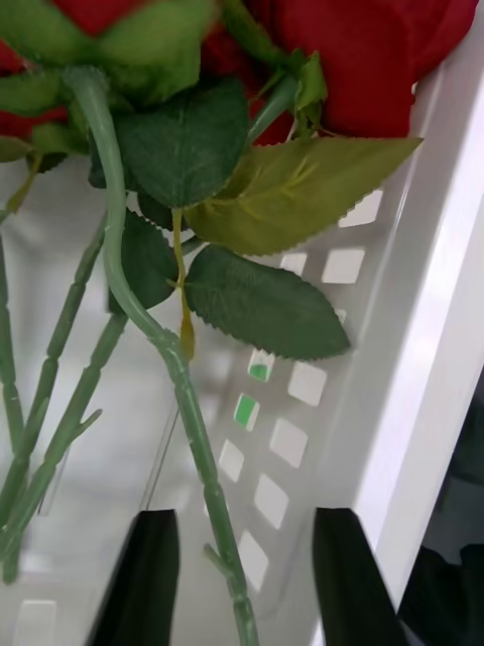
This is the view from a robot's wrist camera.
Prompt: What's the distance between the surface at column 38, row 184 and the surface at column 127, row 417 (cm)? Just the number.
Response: 11.7

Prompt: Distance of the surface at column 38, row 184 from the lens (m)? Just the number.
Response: 0.178

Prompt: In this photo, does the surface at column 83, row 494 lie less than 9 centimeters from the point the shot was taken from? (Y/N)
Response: N

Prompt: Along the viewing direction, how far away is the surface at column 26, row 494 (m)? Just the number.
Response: 0.185

